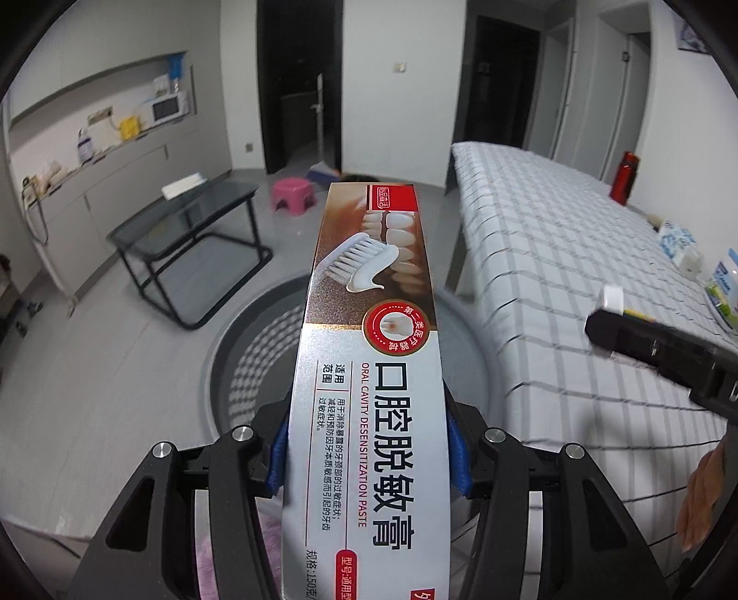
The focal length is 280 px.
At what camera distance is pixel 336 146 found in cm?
215.8

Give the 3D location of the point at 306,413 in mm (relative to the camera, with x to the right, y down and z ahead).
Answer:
(-21, 34, 86)

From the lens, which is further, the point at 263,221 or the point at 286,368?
the point at 263,221

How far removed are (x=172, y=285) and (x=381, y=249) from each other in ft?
5.463

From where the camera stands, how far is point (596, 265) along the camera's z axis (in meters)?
0.319

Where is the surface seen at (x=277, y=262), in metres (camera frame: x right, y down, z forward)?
(-0.517, -0.257, 1.504)

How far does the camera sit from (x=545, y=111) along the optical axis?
2103 mm

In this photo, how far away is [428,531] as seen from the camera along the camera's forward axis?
62 millimetres

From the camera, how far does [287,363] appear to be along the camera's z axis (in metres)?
0.347

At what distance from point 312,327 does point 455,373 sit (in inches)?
8.68

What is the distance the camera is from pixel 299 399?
0.088 m

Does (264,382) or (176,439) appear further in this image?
(176,439)

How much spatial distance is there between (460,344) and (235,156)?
309.4 centimetres

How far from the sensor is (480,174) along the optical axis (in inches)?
20.99

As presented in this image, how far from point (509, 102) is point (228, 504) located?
392.6cm

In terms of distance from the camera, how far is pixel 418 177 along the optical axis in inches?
87.51

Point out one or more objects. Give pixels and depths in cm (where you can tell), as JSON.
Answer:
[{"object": "grey perforated trash basket", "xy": [221, 350], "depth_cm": 24.1}, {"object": "dark glass side table", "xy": [193, 221]}, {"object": "long toothpaste box", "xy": [369, 369], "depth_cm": 9.5}]
